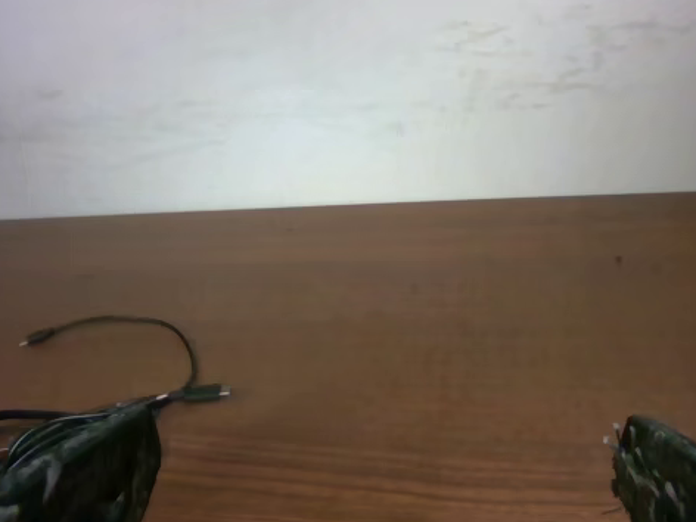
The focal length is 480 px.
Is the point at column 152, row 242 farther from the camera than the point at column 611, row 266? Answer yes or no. yes
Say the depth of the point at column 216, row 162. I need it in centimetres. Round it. around 66 cm
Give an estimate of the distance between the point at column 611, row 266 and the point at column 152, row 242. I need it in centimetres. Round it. around 53 cm
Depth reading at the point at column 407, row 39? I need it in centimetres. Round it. around 53 cm
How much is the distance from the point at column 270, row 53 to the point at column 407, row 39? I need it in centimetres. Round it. around 16 cm
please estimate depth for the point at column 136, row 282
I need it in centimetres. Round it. around 54 cm
